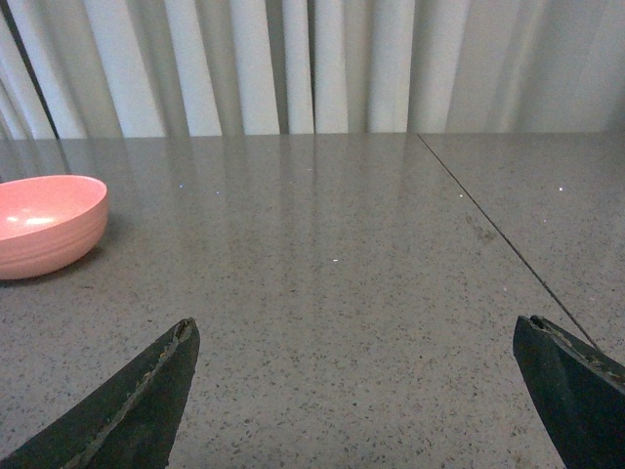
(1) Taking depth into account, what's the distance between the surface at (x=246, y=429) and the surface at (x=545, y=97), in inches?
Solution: approx 30in
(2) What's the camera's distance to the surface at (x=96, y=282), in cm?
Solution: Looks like 32cm.
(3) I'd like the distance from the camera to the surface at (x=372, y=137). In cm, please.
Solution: 68cm from the camera.
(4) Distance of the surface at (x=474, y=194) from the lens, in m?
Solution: 0.47m or so.
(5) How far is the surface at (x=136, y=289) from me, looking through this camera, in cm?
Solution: Looks like 31cm.
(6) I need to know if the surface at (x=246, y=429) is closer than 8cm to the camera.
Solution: No.
